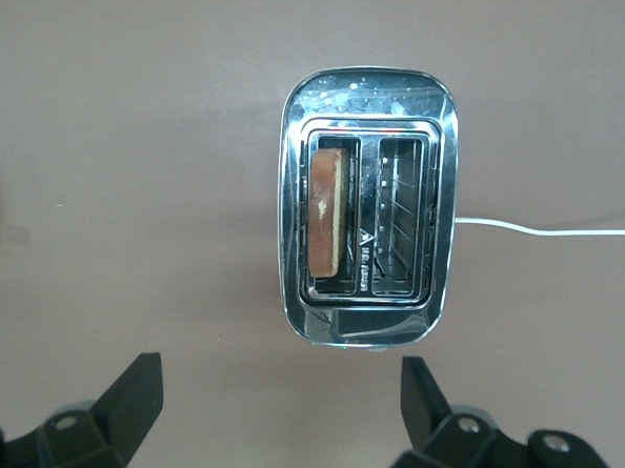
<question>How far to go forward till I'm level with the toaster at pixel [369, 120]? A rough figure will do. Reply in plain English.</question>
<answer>In the pointing direction, the distance still to close between the jaws and the toaster at pixel [369, 120] is 19 cm.</answer>
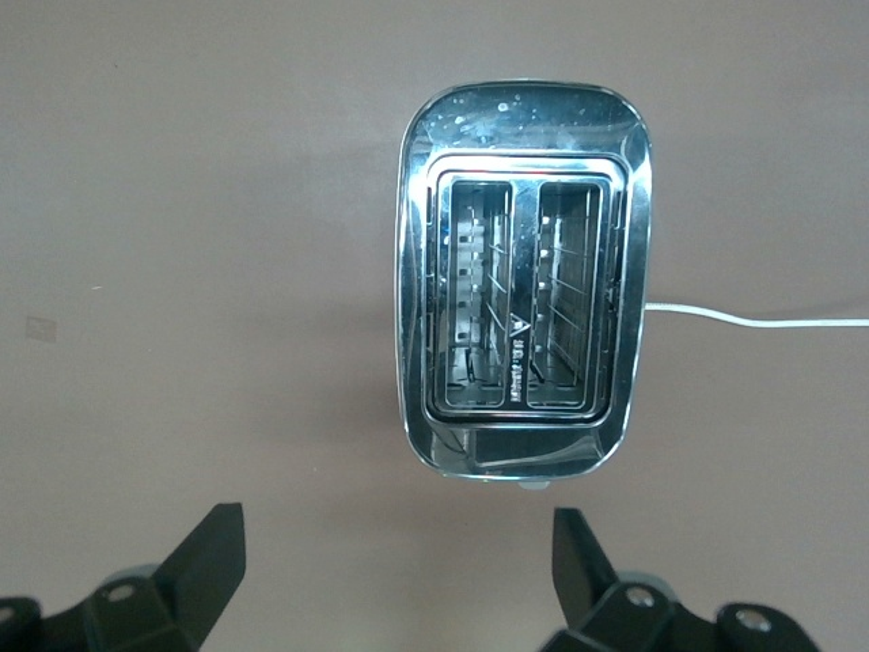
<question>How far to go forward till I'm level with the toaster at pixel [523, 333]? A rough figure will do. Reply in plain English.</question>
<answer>In the pointing direction, the distance still to close between the jaws and the toaster at pixel [523, 333] is 17 cm.</answer>
